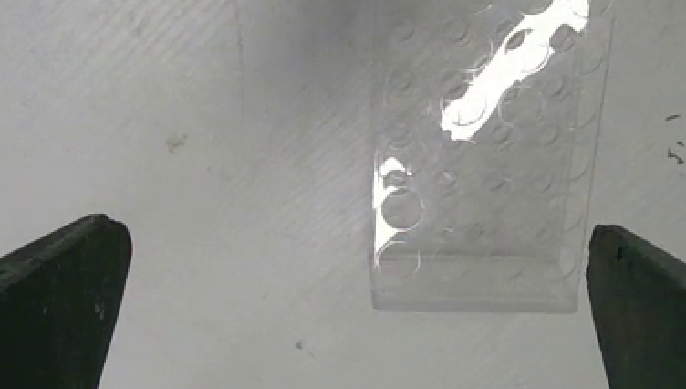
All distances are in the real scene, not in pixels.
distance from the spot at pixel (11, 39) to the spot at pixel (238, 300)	13.0 cm
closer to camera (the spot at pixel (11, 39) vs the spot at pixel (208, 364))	the spot at pixel (11, 39)
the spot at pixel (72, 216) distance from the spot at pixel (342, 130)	11.0 cm
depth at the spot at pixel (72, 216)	31.0 cm
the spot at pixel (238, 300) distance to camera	32.3 cm
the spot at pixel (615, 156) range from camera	30.1 cm
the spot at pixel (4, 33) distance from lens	28.4 cm
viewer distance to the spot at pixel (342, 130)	29.7 cm
